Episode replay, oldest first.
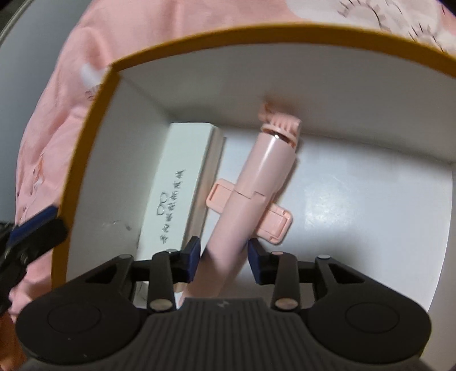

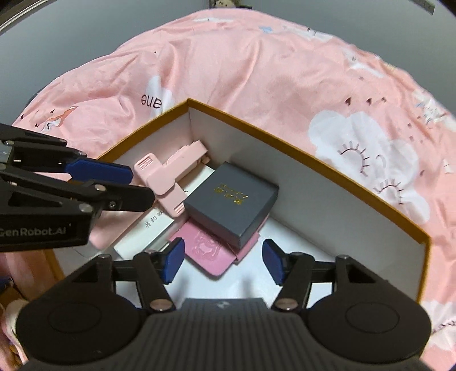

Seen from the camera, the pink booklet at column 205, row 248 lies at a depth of 0.220 m.
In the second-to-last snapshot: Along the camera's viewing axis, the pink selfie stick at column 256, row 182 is 0.129 m out.
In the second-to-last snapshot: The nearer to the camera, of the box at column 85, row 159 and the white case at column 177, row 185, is the box.
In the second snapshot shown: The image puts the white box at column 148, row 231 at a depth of 0.218 m.
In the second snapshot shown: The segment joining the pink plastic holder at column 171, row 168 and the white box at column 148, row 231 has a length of 0.072 m.
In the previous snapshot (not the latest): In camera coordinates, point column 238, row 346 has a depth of 0.040 m.
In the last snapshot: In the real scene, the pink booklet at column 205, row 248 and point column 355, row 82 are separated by 0.347 m, point to point.
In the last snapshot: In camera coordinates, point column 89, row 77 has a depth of 0.317 m.
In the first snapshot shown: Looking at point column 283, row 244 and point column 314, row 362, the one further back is point column 283, row 244.
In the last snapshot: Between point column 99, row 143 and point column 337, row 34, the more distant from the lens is point column 337, row 34.
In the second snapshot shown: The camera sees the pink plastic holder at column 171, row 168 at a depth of 0.222 m.
